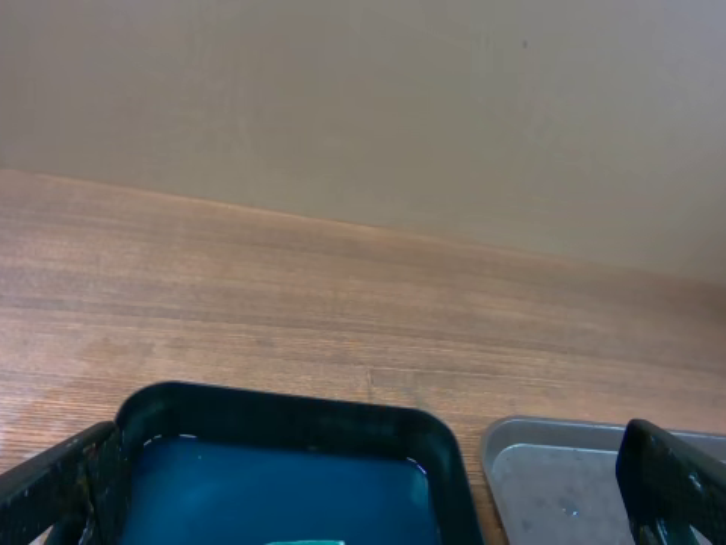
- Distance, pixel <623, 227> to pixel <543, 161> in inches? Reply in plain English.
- The straight-line distance between pixel <623, 227> and pixel <543, 161> is 6.6 inches.
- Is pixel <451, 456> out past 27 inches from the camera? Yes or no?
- no
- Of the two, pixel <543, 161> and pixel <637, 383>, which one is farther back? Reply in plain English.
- Comparing pixel <543, 161> with pixel <637, 383>, the object at greater depth is pixel <543, 161>.
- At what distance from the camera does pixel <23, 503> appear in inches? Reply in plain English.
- The range from the camera to pixel <23, 503> is 2.7 inches.
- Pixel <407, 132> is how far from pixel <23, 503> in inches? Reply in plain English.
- The real-world distance between pixel <23, 503> and pixel <407, 132> is approximately 21.9 inches.
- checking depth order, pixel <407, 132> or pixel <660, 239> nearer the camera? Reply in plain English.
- Of pixel <660, 239> and pixel <407, 132>, the one nearer the lens is pixel <407, 132>.
